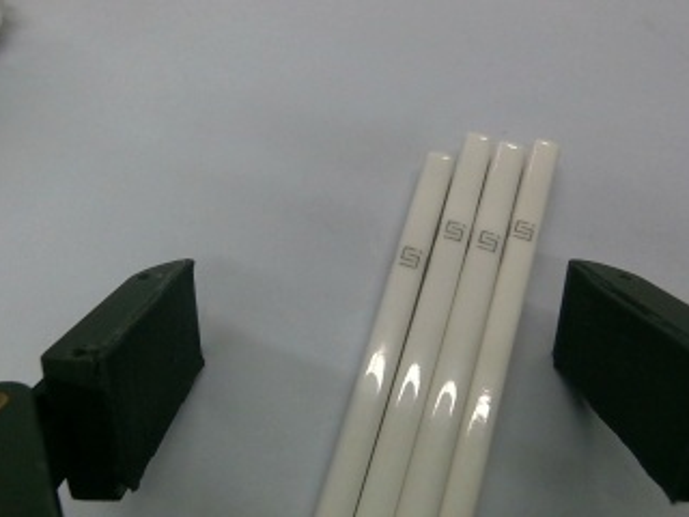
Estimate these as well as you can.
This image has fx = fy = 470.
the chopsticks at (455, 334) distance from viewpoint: 0.098 metres
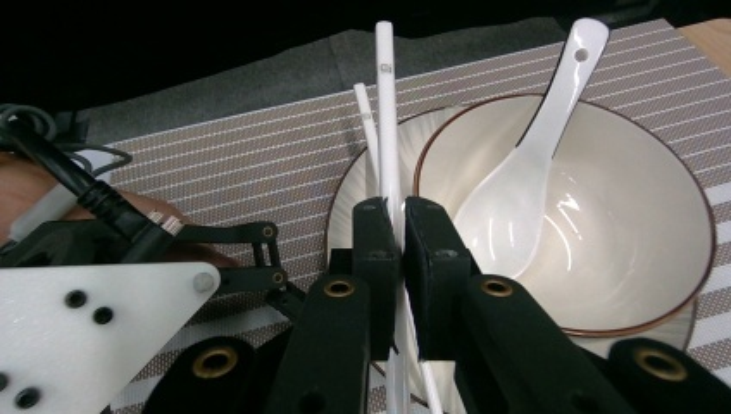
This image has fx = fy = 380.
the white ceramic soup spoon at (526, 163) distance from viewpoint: 0.183 metres
